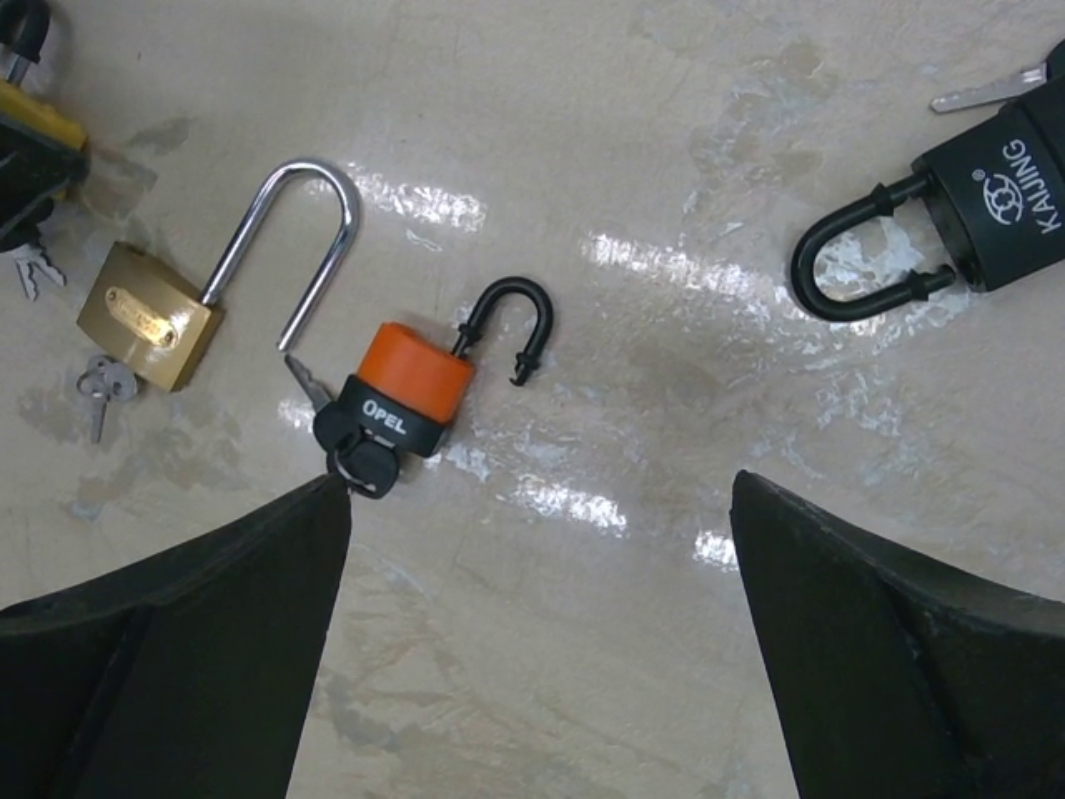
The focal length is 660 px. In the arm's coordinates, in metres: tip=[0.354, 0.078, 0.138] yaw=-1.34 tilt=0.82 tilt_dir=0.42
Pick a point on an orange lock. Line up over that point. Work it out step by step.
Orange lock: at (408, 392)
Spot straight below the gripper: (601, 431)
Gap right in the image ~ -0.074 m
Gap up in the image ~ 0.015 m
Image right, in the arm's axes = (cos(yaw), sin(yaw)) = (cos(-1.34), sin(-1.34)) = (0.229, -0.973)
Image up, in the arm's axes = (-sin(yaw), cos(yaw)) = (0.973, 0.229)
Move = gap right * image right + gap up * image up = -0.074 * (0.229, -0.973) + 0.015 * (0.973, 0.229) = (-0.002, 0.075) m
Goal = tip + move = (0.354, 0.078) + (-0.002, 0.075) = (0.352, 0.153) m
Distance to move = sqrt((-0.002)**2 + 0.075**2) = 0.075 m
Lined up before moving (within 0.02 m)? 0.075 >= 0.02, so no
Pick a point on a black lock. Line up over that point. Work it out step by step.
Black lock: at (999, 183)
Spot straight below the gripper: (601, 431)
Gap right in the image ~ 0.132 m
Gap up in the image ~ 0.086 m
Image right, in the arm's axes = (cos(yaw), sin(yaw)) = (cos(-1.34), sin(-1.34)) = (0.229, -0.973)
Image up, in the arm's axes = (-sin(yaw), cos(yaw)) = (0.973, 0.229)
Move = gap right * image right + gap up * image up = 0.132 * (0.229, -0.973) + 0.086 * (0.973, 0.229) = (0.114, -0.109) m
Goal = tip + move = (0.354, 0.078) + (0.114, -0.109) = (0.468, -0.031) m
Distance to move = sqrt(0.114**2 + (-0.109)**2) = 0.158 m
Lined up before moving (within 0.02 m)? 0.158 >= 0.02, so no
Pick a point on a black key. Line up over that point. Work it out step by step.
Black key: at (358, 458)
Spot straight below the gripper: (601, 431)
Gap right in the image ~ -0.100 m
Gap up in the image ~ -0.013 m
Image right, in the arm's axes = (cos(yaw), sin(yaw)) = (cos(-1.34), sin(-1.34)) = (0.229, -0.973)
Image up, in the arm's axes = (-sin(yaw), cos(yaw)) = (0.973, 0.229)
Move = gap right * image right + gap up * image up = -0.100 * (0.229, -0.973) + (-0.013) * (0.973, 0.229) = (-0.036, 0.094) m
Goal = tip + move = (0.354, 0.078) + (-0.036, 0.094) = (0.318, 0.172) m
Distance to move = sqrt((-0.036)**2 + 0.094**2) = 0.101 m
Lined up before moving (within 0.02 m)? 0.101 >= 0.02, so no
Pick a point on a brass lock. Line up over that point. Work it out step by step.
Brass lock: at (150, 317)
Spot straight below the gripper: (601, 431)
Gap right in the image ~ -0.198 m
Gap up in the image ~ 0.048 m
Image right, in the arm's axes = (cos(yaw), sin(yaw)) = (cos(-1.34), sin(-1.34)) = (0.229, -0.973)
Image up, in the arm's axes = (-sin(yaw), cos(yaw)) = (0.973, 0.229)
Move = gap right * image right + gap up * image up = -0.198 * (0.229, -0.973) + 0.048 * (0.973, 0.229) = (0.001, 0.204) m
Goal = tip + move = (0.354, 0.078) + (0.001, 0.204) = (0.355, 0.282) m
Distance to move = sqrt(0.001**2 + 0.204**2) = 0.204 m
Lined up before moving (within 0.02 m)? 0.204 >= 0.02, so no
